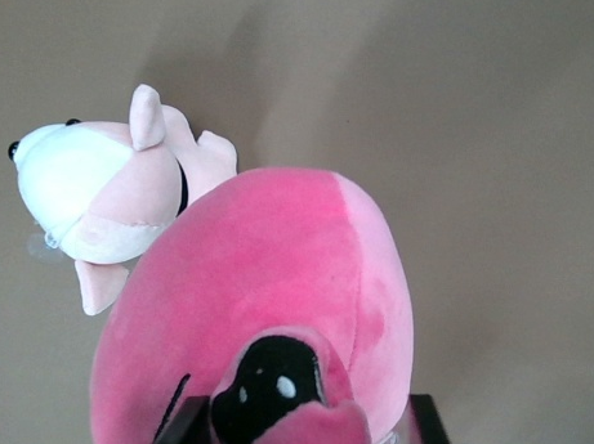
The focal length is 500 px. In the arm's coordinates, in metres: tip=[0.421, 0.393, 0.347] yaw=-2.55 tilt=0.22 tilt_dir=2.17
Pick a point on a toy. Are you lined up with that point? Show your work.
Toy: at (266, 305)
Spot straight below the gripper: (309, 414)
Gap right in the picture ≈ -0.014 m
Gap up in the picture ≈ 0.033 m
Picture right, in the arm's axes = (cos(yaw), sin(yaw)) = (cos(-2.55), sin(-2.55)) = (-0.830, -0.558)
Picture up, in the arm's axes = (-sin(yaw), cos(yaw)) = (0.558, -0.830)
Move = gap right × picture right + gap up × picture up = -0.014 × (-0.830, -0.558) + 0.033 × (0.558, -0.830) = (0.030, -0.020) m
Target = tip + move = (0.421, 0.393) + (0.030, -0.020) = (0.451, 0.373) m
Distance to move = √(0.030² + (-0.020)²) = 0.036 m
Lined up (within 0.02 m)? 0.036 ≥ 0.02, so no
